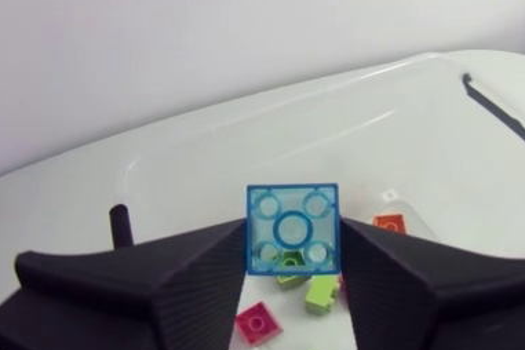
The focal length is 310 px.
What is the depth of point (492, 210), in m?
0.327
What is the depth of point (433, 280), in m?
0.044
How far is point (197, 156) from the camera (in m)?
0.192
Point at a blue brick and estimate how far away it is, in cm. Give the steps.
Position in the image: (292, 230)
Edges: (292, 185), (292, 276)
Size in pixels = 276 - 185 = 91 px
Actual size ≈ 3.1 cm
Distance from the camera = focal length * actual size / size in pixels = 310 * 3.1 / 91 = 10.6 cm
